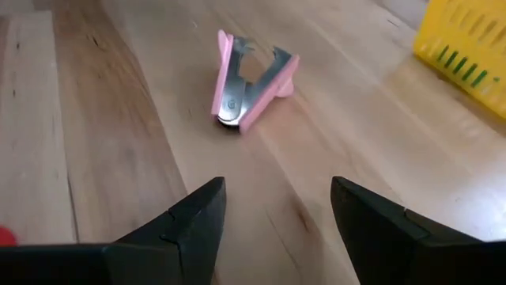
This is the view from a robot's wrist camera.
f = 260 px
For alignment with the pink staple remover, how much vertical motion in the tool frame does the gripper need, in meters?
up by 0.031
To grab the pink staple remover, do I steer left or right?
left
Teleop check — nudging the hand 0.026 metres forward, would it still be short of the pink staple remover?
yes
